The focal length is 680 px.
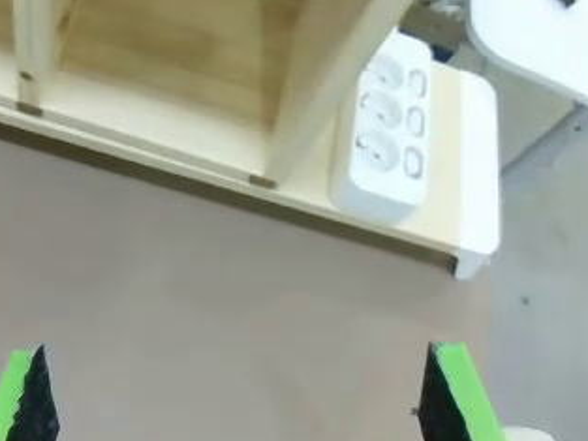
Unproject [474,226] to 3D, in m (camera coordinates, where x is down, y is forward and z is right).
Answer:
(0.006, 0.591, 0.160)

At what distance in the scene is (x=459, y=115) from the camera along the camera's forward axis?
0.64 m

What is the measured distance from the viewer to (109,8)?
535 mm

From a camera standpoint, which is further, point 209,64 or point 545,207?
point 545,207

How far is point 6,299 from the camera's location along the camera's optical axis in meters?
0.48

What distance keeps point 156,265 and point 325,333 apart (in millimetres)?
150

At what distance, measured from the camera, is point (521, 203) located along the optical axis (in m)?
1.95

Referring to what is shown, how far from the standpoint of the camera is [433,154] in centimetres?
61.1

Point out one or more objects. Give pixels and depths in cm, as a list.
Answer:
- white-edged base board (472, 179): 61.3 cm
- white power strip (387, 126): 55.3 cm

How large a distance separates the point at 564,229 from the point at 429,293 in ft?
5.03

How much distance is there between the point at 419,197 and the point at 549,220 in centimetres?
158.4

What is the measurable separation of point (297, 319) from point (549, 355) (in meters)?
1.44

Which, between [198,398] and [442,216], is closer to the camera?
[198,398]

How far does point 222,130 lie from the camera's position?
523 mm

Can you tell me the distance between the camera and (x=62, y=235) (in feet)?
1.70

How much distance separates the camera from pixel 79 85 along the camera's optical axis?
1.636 feet

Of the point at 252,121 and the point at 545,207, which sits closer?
the point at 252,121

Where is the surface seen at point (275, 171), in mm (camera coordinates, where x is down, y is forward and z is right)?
(-37, 511, -14)
